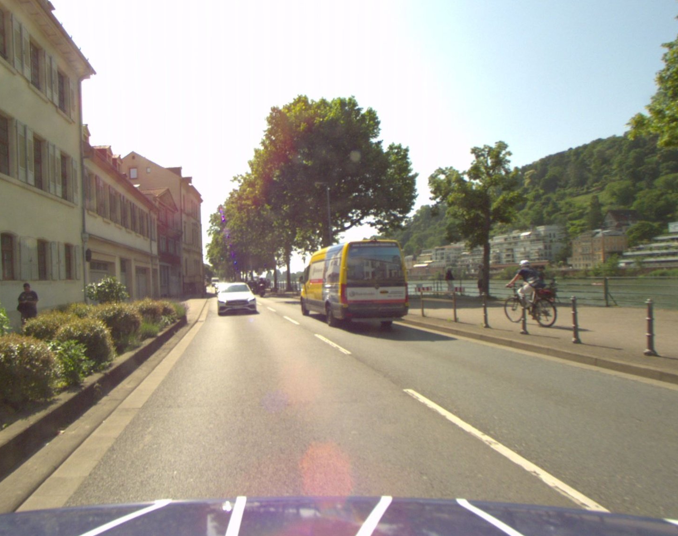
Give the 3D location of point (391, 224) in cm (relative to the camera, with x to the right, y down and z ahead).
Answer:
(312, -289, 3035)

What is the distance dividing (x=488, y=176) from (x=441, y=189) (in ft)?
6.80

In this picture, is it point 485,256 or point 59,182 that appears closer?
point 59,182

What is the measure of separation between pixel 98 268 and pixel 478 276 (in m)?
20.3

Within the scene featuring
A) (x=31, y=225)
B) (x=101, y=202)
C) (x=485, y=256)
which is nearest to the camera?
(x=31, y=225)

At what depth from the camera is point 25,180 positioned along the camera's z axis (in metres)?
12.4

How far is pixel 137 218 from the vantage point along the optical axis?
1103 inches

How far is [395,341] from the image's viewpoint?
11.5m

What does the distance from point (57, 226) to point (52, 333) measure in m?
10.5

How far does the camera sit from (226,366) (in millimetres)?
7952

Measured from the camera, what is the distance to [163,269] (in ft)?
130

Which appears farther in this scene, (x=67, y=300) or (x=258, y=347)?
(x=67, y=300)

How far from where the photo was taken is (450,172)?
23.8 m

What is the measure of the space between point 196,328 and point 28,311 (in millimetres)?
5518

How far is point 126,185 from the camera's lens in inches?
957

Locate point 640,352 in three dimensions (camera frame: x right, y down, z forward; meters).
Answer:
(5.27, 1.57, 9.23)

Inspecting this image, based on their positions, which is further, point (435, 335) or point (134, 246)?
point (134, 246)

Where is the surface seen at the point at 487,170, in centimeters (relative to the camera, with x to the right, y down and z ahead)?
(738, -509, 2525)

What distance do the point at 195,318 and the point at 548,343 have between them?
42.0 feet

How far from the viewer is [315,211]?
101 feet

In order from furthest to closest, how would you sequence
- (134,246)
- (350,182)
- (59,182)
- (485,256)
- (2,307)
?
(350,182) > (134,246) > (485,256) > (59,182) > (2,307)

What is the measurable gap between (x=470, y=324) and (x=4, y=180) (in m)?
14.7

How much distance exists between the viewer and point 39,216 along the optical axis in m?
13.3
